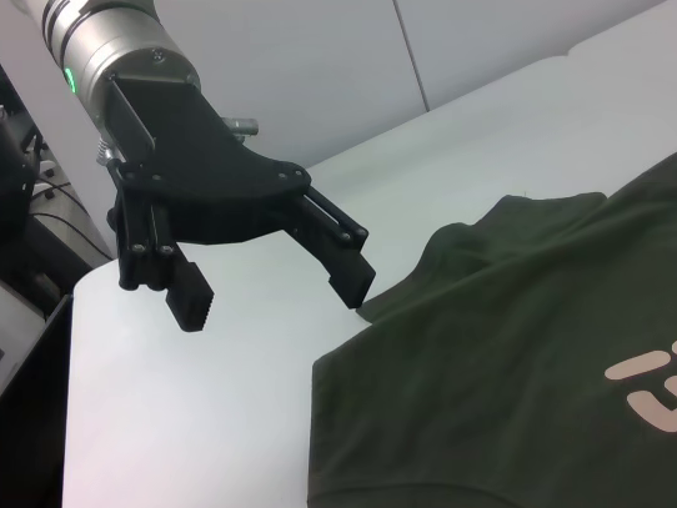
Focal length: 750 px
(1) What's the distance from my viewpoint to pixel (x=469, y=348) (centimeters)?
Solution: ~46.8 cm
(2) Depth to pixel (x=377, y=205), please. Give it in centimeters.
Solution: ~70.4 cm
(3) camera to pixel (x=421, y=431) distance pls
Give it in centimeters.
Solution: ~42.3 cm
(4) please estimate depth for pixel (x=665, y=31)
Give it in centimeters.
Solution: ~79.1 cm
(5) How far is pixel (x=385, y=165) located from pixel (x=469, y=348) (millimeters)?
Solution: ~343 mm
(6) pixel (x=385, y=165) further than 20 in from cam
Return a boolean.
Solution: True
